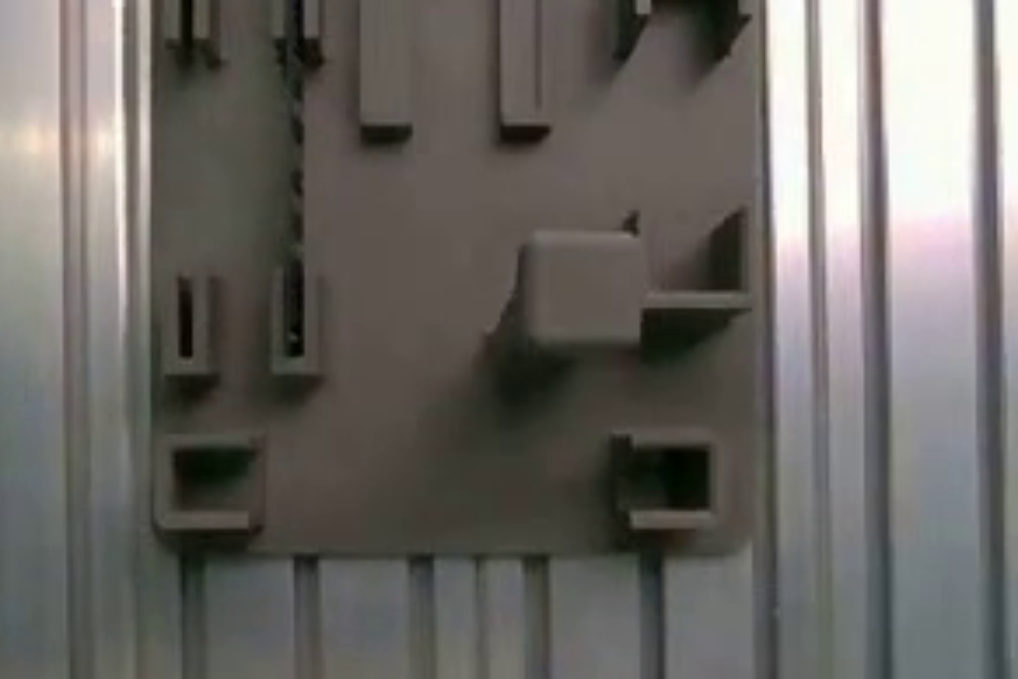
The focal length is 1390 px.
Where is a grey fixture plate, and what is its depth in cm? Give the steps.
Position in the image: (460, 246)
Edge pixels: (152, 236), (760, 236)
Apparent size = 760 − 152 = 608 px
Real size ≈ 20.1 cm
Depth = focal length × real size / apparent size = 1390 × 20.1 / 608 = 46.0 cm
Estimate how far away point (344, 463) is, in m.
0.472
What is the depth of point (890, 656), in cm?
47.9
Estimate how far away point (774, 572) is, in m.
0.479
